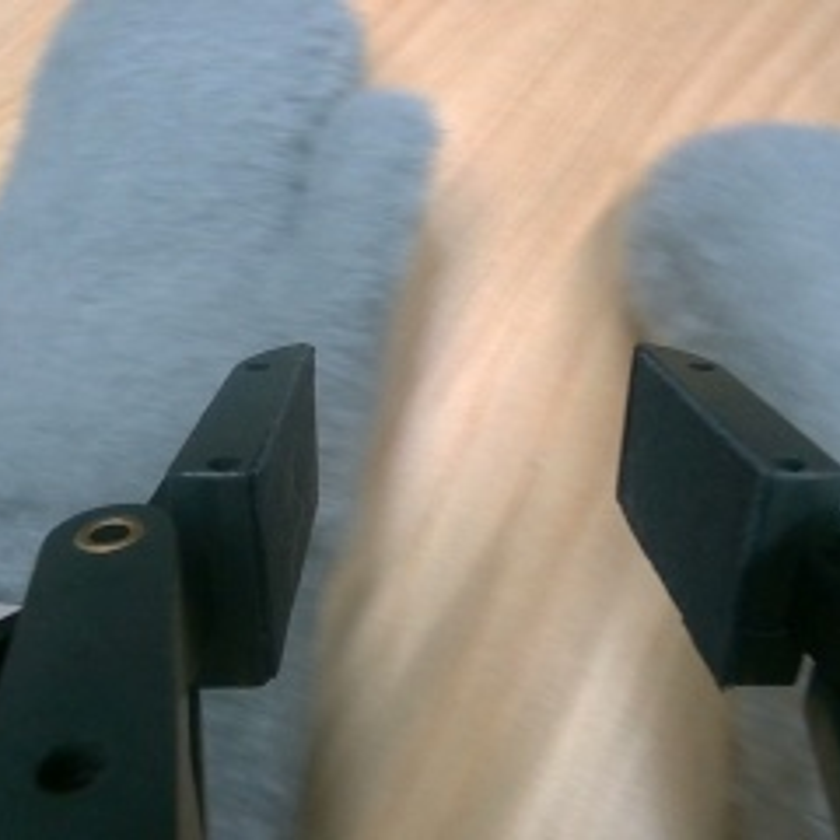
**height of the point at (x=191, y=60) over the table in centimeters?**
1.8

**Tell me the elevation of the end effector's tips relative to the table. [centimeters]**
5.1

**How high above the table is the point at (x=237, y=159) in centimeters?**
1.6

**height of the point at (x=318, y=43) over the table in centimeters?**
2.0

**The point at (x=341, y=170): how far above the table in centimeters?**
1.7

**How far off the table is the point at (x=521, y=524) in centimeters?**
0.0

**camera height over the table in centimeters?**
15.5

